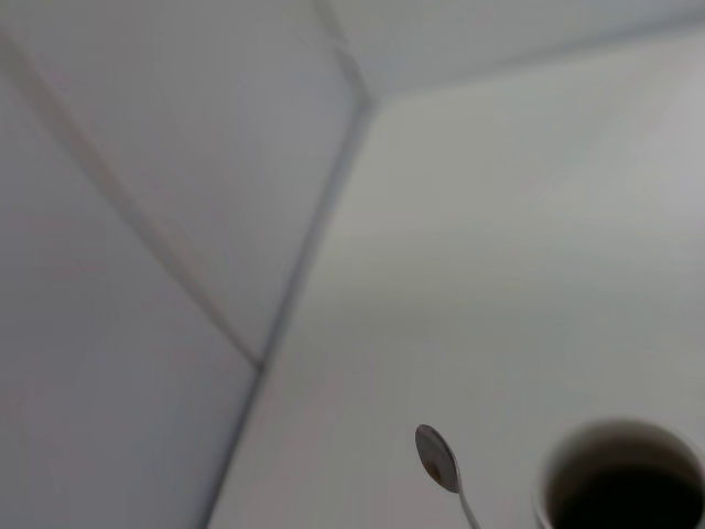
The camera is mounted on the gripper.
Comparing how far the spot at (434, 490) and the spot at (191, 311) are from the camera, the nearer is the spot at (434, 490).
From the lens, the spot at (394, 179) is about 683 mm away.
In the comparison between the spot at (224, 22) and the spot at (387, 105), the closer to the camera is the spot at (224, 22).
